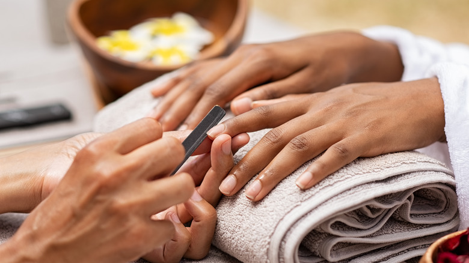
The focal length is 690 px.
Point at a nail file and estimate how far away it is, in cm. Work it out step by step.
Pixel: (201, 133)
Edges: (171, 174), (220, 107)
Apparent size = sqrt((220 - 171)^2 + (174 - 107)^2) = 83 px
Real size ≈ 6.5 cm
Distance = focal length * real size / apparent size = 690 * 6.5 / 83 = 54.0 cm
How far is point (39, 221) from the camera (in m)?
0.477
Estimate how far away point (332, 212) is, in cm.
49.9
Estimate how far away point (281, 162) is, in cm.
53.2
